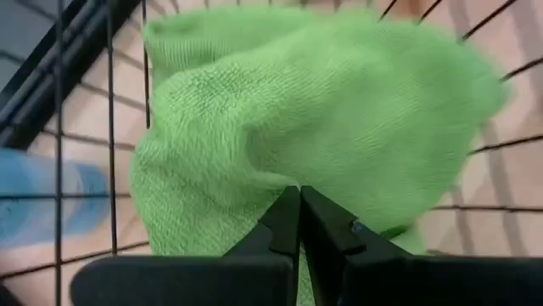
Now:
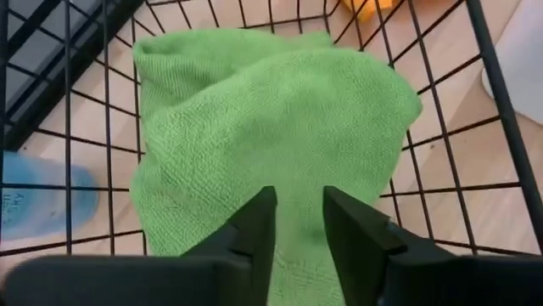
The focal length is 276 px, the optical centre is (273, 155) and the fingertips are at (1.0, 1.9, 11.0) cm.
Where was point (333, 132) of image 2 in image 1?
[387, 119]
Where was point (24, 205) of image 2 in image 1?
[22, 212]
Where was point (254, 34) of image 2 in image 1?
[283, 10]
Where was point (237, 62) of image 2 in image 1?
[264, 39]
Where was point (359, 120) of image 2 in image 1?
[421, 107]
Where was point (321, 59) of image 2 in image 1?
[373, 31]
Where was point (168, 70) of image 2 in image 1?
[182, 51]
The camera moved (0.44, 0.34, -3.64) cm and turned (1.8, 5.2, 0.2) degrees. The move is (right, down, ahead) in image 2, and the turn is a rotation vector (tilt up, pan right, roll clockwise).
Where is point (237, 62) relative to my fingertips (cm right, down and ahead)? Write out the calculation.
In image 1: (264, 39)
Lens distortion: small
Without the rotation = (264, 39) rotated by (-1.8, -5.2, -0.2) degrees = (239, 48)
Parallax in y = 48 - 62 = -14 px
Pixels from centre = 48 - 155 = -107 px
Depth = (focal length * move down - pixels from centre * move ahead) / parallax = (276 * 0.34 - (-107) * (-3.64)) / (-14) = (93.84 - 389.48) / (-14) = -295.64 / (-14) = 21.1 cm
Right of the camera = (x - centre x) * depth / focal length = (237 - 273) * 21.1 / 276 = -2.8 cm
Down from the camera = (y - centre y) * depth / focal length = (62 - 155) * 21.1 / 276 = -7.1 cm
From the fingertips = (right, down, depth) - fingertips = (-2.8, -7.1, 21.1) - (1.0, 1.9, 11.0) = (-3.8, -9.0, 10.1) cm
Between the fingers? no
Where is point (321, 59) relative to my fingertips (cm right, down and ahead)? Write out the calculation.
In image 1: (373, 31)
Lens distortion: small
Without the rotation = (373, 31) rotated by (-1.8, -5.2, -0.2) degrees = (344, 44)
Parallax in x = 344 - 321 = 23 px
Pixels from centre = 344 - 273 = 71 px
Depth = (focal length * move right - pixels from centre * move ahead) / parallax = (276 * 0.44 - 71 * (-3.64)) / 23 = (121.44 - (-258.44)) / 23 = 379.88 / 23 = 16.5 cm
Right of the camera = (x - centre x) * depth / focal length = (321 - 273) * 16.5 / 276 = 2.9 cm
Down from the camera = (y - centre y) * depth / focal length = (59 - 155) * 16.5 / 276 = -5.7 cm
From the fingertips = (right, down, depth) - fingertips = (2.9, -5.7, 16.5) - (1.0, 1.9, 11.0) = (1.9, -7.6, 5.5) cm
Between the fingers? no
